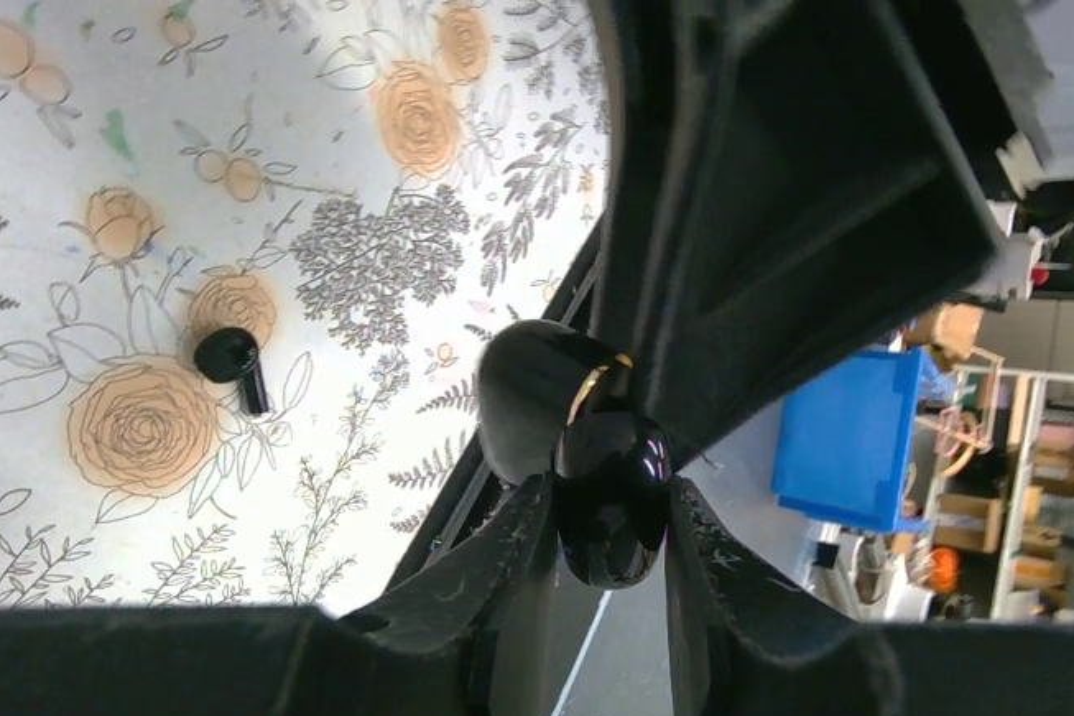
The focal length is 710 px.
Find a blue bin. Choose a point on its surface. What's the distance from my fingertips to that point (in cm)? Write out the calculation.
Where the fingertips would meet: at (608, 491), depth: about 14.9 cm
Blue bin: at (849, 412), depth: about 60.7 cm
Ahead = object depth - fingertip depth = 60.7 - 14.9 = 45.8 cm
Right of the fingertips: about 20.1 cm
Down from the fingertips: about -1.0 cm
Straight-line distance = sqrt(ahead^2 + right^2 + down^2) = sqrt(45.8^2 + 20.1^2 + (-1.0)^2) = 50.0 cm
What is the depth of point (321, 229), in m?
0.24
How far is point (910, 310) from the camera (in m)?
0.13
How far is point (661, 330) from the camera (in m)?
0.13
